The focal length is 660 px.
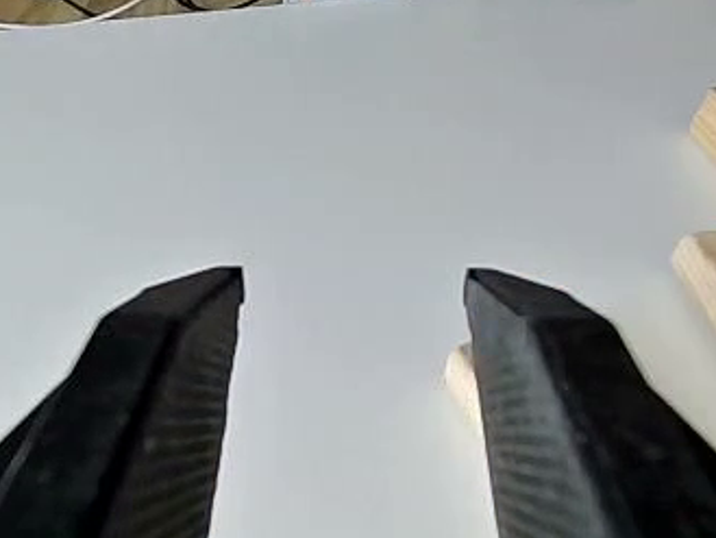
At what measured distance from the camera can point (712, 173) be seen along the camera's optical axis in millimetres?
294

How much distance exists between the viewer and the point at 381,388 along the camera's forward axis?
0.220 metres

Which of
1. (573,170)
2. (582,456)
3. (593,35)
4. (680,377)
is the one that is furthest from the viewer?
(593,35)

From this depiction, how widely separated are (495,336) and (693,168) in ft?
0.837

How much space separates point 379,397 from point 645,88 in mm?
236

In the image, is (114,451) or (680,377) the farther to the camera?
(680,377)

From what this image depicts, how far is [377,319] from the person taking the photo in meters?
0.243

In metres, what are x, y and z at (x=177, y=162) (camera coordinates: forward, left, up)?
(0.322, 0.088, 0.052)

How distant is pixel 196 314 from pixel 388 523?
0.133 meters

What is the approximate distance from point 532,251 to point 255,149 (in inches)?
5.72

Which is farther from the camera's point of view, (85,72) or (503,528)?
(85,72)

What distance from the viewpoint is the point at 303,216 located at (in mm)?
288

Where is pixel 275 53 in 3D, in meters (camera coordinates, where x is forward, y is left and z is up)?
(0.395, 0.050, 0.129)

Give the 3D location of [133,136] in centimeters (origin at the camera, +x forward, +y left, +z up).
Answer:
(34.0, 11.6, 6.9)

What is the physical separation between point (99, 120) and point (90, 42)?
0.097 meters

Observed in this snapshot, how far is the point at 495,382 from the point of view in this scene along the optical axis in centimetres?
8.5

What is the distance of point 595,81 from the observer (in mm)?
352

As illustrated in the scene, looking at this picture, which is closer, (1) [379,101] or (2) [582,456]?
(2) [582,456]

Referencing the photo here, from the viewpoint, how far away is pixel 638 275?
0.825 feet

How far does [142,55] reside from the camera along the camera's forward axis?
40.2cm

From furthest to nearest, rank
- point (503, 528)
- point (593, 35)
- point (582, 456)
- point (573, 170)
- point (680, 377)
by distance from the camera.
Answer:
point (593, 35)
point (573, 170)
point (680, 377)
point (503, 528)
point (582, 456)

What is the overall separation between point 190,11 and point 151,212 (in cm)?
21.0

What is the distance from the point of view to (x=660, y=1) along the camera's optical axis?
0.413 metres
